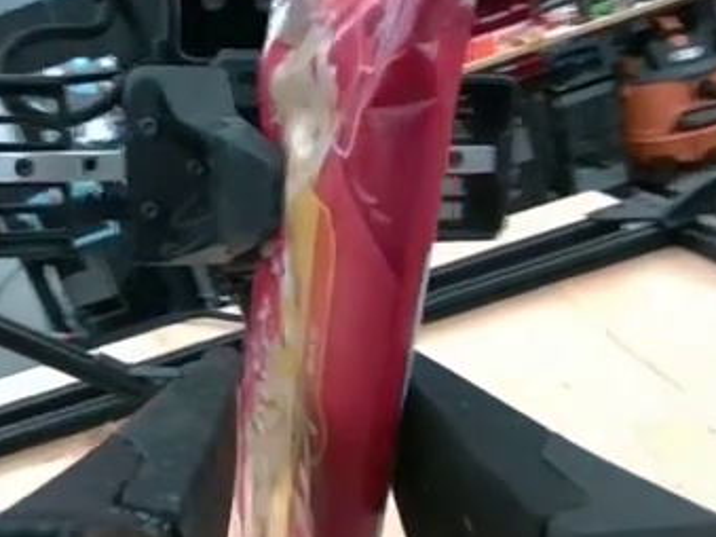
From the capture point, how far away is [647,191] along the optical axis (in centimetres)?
312.8

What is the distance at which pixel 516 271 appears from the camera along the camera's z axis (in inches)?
26.13

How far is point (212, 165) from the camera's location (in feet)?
0.58

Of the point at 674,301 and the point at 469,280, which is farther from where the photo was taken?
the point at 469,280

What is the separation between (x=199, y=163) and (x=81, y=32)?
0.13 meters

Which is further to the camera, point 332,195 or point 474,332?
point 474,332

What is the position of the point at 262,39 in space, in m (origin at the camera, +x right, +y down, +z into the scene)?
(-0.034, -0.081, 0.237)

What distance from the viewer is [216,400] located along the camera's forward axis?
0.08 m

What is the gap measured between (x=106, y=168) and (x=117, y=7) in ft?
0.34

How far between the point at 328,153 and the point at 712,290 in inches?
22.20

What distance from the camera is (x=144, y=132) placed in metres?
0.19

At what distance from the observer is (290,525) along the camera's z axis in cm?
10.3

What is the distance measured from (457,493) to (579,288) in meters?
0.58

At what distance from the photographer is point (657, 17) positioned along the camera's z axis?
3077 mm

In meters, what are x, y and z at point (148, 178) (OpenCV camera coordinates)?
(-0.061, -0.026, 0.192)

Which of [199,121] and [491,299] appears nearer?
[199,121]

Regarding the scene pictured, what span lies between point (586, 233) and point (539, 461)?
0.65 meters

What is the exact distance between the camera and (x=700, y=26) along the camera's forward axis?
312.9 cm

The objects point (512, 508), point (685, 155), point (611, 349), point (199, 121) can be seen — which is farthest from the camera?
point (685, 155)

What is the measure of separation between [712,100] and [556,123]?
0.57 metres

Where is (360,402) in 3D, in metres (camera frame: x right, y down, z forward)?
(0.000, 0.017, 0.089)

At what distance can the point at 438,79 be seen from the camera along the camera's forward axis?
0.08 m

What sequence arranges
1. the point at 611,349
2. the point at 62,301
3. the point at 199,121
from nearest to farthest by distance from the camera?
the point at 199,121, the point at 611,349, the point at 62,301
